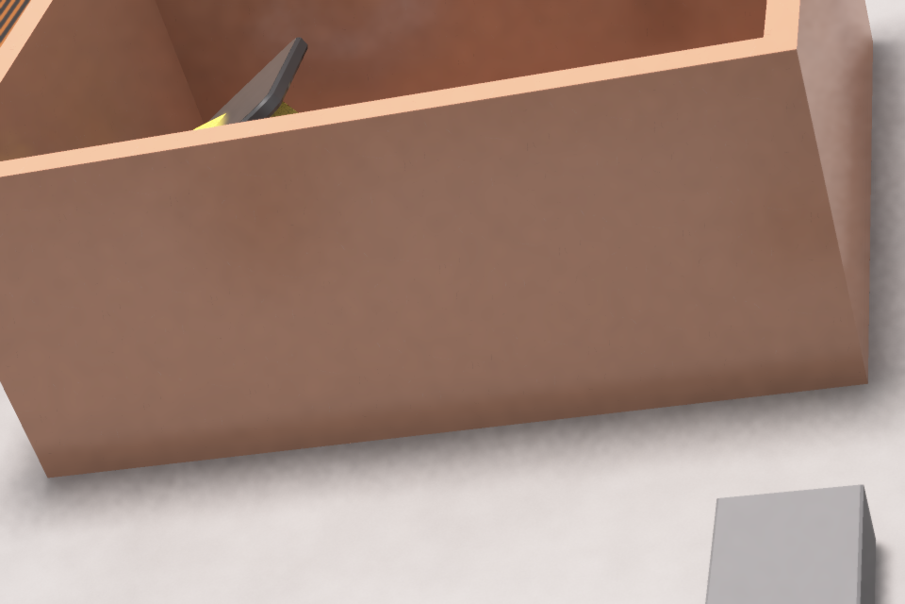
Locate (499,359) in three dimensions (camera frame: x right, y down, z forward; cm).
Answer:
(2.1, 2.6, 97.2)

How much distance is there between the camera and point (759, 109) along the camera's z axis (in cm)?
87.4

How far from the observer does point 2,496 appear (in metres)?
1.059

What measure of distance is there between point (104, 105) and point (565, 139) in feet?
1.116

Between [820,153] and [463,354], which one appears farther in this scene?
[463,354]

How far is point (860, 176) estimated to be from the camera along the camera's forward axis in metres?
1.027

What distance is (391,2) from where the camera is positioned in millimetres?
1202

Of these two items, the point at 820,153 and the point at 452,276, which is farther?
the point at 452,276

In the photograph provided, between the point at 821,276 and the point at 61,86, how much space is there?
411 millimetres

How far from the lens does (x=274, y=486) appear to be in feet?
3.297

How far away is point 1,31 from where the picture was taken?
3.705 m

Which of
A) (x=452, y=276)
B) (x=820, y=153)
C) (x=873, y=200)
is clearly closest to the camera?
(x=820, y=153)

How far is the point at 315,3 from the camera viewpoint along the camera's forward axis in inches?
47.63

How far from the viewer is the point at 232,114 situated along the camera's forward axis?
109.3 cm

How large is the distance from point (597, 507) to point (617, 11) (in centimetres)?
35.4

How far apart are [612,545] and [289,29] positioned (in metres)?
0.436

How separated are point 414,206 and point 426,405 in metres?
0.110

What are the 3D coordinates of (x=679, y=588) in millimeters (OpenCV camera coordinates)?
(91, 115, 874)

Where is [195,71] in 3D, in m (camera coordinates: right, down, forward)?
(-0.148, -0.133, 1.250)

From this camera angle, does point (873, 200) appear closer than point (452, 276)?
No

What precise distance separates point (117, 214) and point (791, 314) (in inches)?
11.74

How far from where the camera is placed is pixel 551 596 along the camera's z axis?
35.09 inches

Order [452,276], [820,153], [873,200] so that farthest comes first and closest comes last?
[873,200], [452,276], [820,153]
